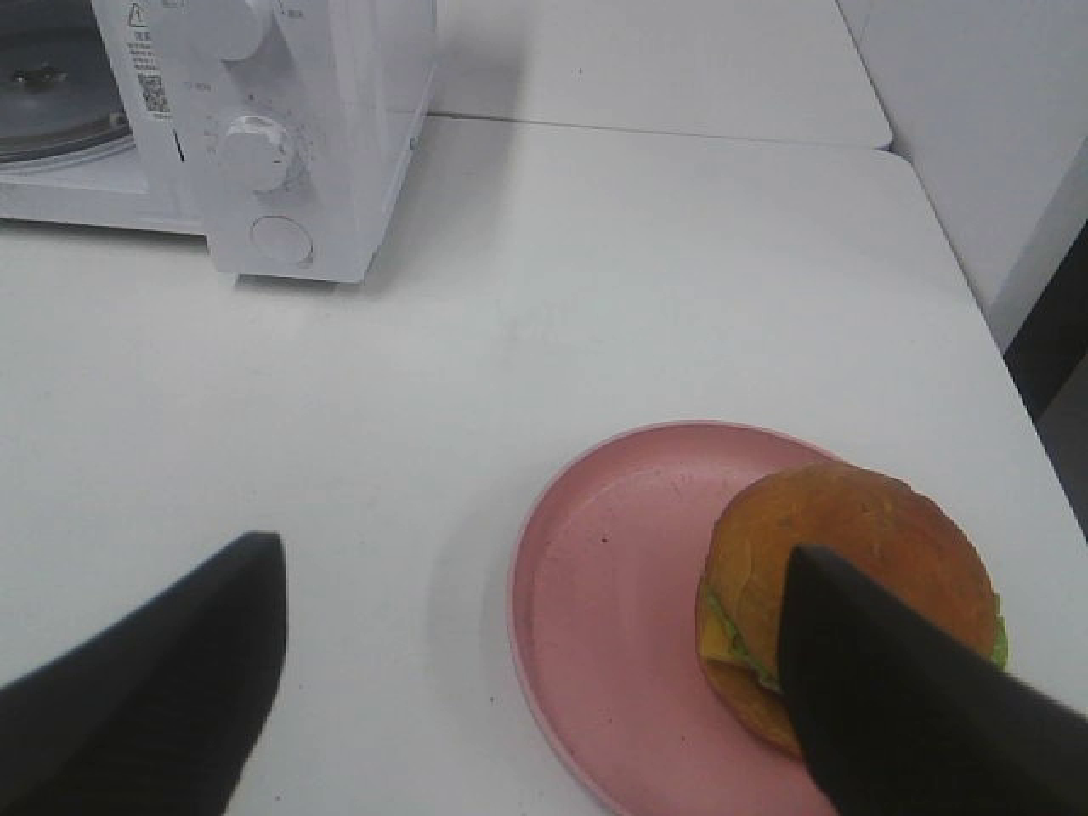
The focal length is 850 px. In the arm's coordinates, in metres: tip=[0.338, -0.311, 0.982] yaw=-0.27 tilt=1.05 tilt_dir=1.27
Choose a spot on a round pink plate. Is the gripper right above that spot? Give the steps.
Round pink plate: pixel (604, 595)
Going straight down, the gripper lands: below the image
Offset right in the image ≈ 0.046 m
Offset up in the image ≈ 0.115 m
Image right, in the arm's axes = (cos(yaw), sin(yaw)) = (cos(-0.27), sin(-0.27)) = (0.964, -0.267)
Image up, in the arm's axes = (-sin(yaw), cos(yaw)) = (0.267, 0.964)
Move = offset right × image right + offset up × image up = 0.046 × (0.964, -0.267) + 0.115 × (0.267, 0.964) = (0.075, 0.099) m
Target = tip + move = (0.338, -0.311) + (0.075, 0.099) = (0.413, -0.212) m
Distance to move = √(0.075² + 0.099²) = 0.124 m
Lined up (within 0.02 m)? 0.124 ≥ 0.02, so no
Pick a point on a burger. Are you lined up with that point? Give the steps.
Burger: pixel (876, 521)
Going straight down, the gripper lands: below the image
Offset right in the image ≈ 0.123 m
Offset up in the image ≈ 0.092 m
Image right, in the arm's axes = (cos(yaw), sin(yaw)) = (cos(-0.27), sin(-0.27)) = (0.964, -0.267)
Image up, in the arm's axes = (-sin(yaw), cos(yaw)) = (0.267, 0.964)
Move = offset right × image right + offset up × image up = 0.123 × (0.964, -0.267) + 0.092 × (0.267, 0.964) = (0.143, 0.056) m
Target = tip + move = (0.338, -0.311) + (0.143, 0.056) = (0.481, -0.255) m
Distance to move = √(0.143² + 0.056²) = 0.154 m
Lined up (within 0.02 m)? 0.154 ≥ 0.02, so no
